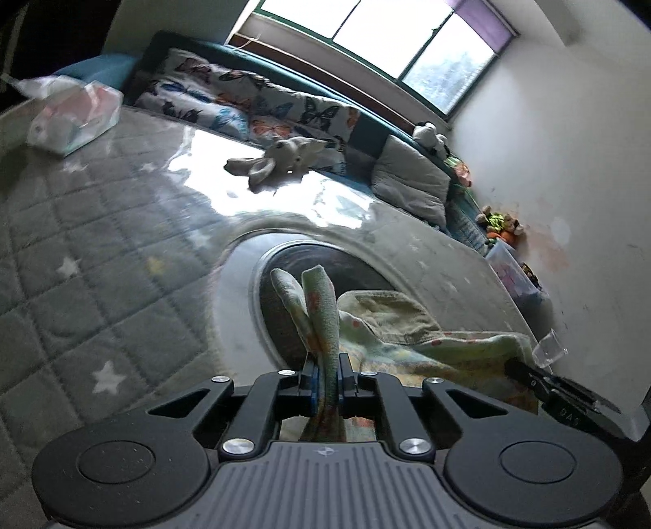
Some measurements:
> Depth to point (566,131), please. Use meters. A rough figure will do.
1.4
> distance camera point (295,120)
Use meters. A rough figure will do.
1.5
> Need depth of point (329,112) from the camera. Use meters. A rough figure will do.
1.5
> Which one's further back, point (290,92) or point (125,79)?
point (290,92)
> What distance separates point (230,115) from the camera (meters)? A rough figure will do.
1.2
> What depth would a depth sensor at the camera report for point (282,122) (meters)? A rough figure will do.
1.4
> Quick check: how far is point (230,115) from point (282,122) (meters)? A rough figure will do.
0.3
